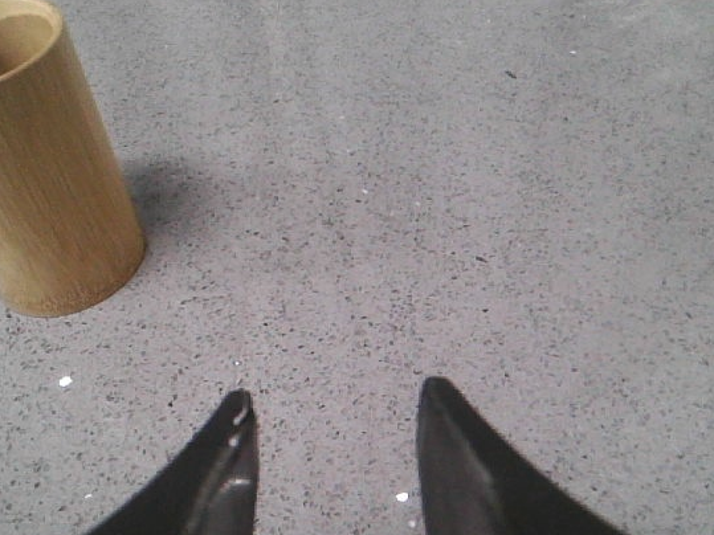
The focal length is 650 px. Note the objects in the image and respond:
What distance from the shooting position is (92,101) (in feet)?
0.932

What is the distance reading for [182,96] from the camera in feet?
1.460

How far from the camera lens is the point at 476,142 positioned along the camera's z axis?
1.336 ft

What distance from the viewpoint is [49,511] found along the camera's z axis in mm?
259

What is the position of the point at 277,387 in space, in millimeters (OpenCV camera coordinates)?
(-36, 54, 295)

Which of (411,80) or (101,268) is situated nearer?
(101,268)

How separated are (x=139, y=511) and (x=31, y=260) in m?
0.247

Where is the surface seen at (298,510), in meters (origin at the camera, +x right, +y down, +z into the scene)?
(-0.023, 0.096, 0.259)

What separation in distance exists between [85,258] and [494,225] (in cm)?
21.1

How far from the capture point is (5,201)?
0.857ft

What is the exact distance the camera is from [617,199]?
37.1 centimetres

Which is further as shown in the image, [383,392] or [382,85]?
[382,85]

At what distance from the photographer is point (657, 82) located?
0.444 m

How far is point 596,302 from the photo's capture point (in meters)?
0.324

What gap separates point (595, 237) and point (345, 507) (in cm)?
19.5

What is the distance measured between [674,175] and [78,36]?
0.433 metres

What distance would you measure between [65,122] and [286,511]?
17.9cm

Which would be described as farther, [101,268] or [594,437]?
[101,268]

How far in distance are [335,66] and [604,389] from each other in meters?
0.291

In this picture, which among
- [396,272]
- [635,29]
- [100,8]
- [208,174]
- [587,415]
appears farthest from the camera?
[100,8]

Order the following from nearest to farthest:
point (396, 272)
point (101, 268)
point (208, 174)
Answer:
point (101, 268) → point (396, 272) → point (208, 174)

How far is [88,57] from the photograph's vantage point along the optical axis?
47.8cm

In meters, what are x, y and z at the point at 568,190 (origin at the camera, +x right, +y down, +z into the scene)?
(0.120, -0.044, 0.377)
